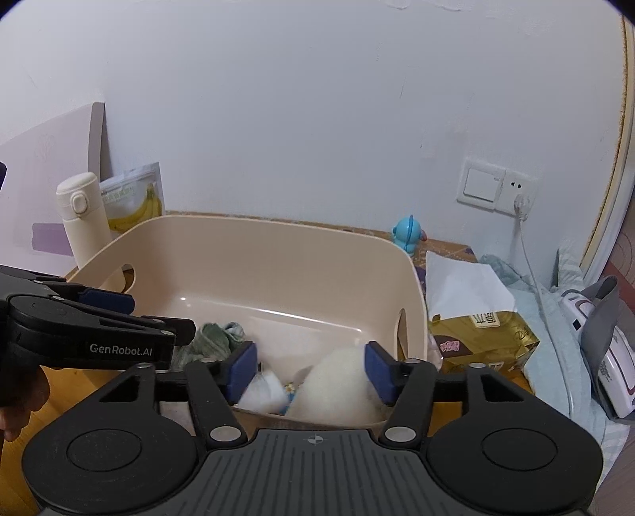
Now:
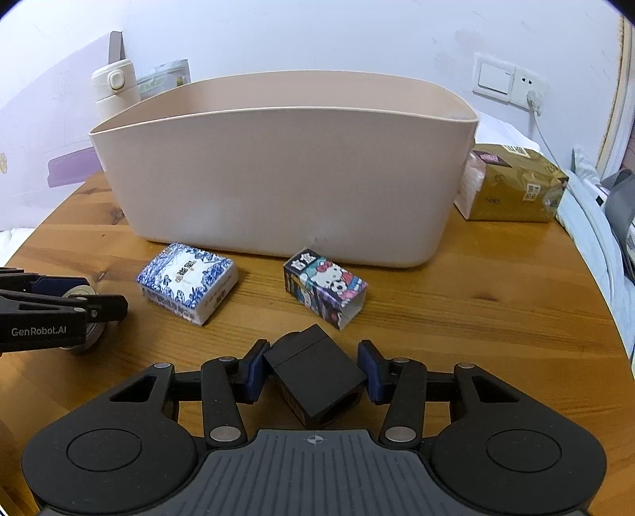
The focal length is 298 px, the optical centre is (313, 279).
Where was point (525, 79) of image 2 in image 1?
[514, 184]
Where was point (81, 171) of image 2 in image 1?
[62, 245]
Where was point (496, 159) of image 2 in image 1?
[458, 347]
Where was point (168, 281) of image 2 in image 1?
hidden
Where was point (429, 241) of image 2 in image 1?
hidden
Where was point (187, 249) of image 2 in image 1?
hidden
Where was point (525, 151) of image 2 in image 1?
[496, 316]
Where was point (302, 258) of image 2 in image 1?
hidden
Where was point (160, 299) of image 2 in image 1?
hidden
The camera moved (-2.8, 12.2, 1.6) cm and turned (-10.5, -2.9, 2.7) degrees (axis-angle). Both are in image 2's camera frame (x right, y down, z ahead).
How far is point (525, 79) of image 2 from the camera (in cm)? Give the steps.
Match in image 1: (514, 184)
Lens distortion: too large to triangulate
Depth ≈ 38.1 cm
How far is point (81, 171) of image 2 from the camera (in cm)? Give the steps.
Match in image 1: (62, 245)
Lens distortion: too large to triangulate
Depth ≈ 58.4 cm
